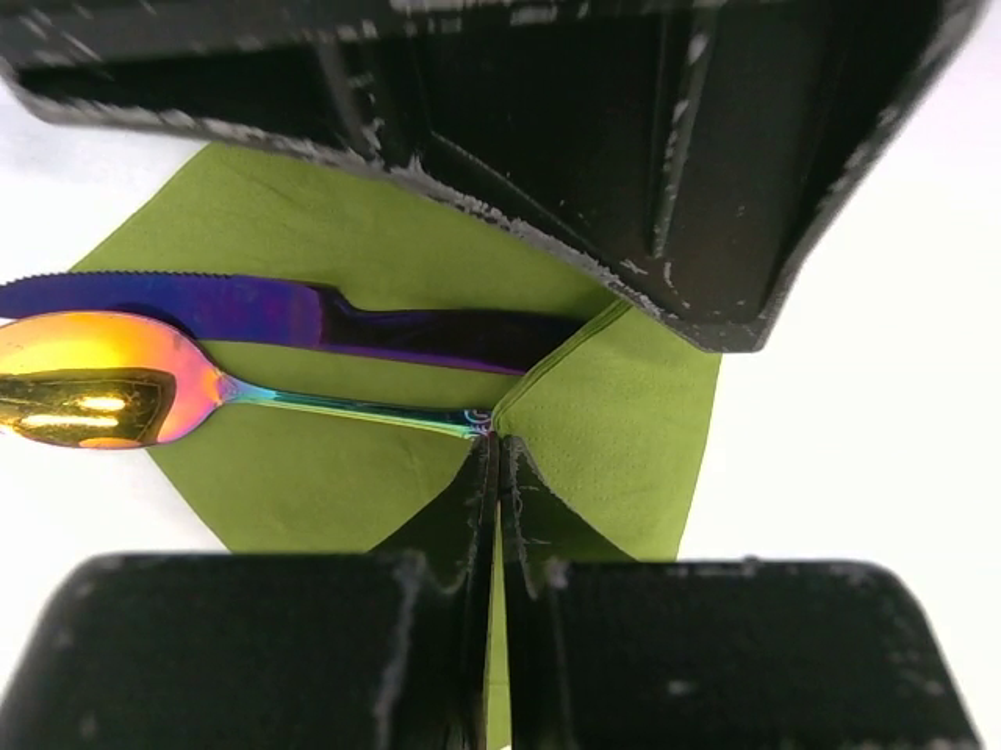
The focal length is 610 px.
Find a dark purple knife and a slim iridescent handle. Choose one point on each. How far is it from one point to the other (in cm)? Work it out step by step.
Dark purple knife: at (221, 308), depth ≈ 17.6 cm
Slim iridescent handle: at (463, 422), depth ≈ 17.7 cm
Difference in the image plane ≈ 7.8 cm
Depth difference = 17.7 - 17.6 = 0.1 cm
Straight-line distance = √(difference in the image plane² + depth difference²) = √(7.8² + 0.1²) = 7.8 cm
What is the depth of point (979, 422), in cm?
16.4
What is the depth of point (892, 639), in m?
0.032
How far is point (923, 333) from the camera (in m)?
0.160
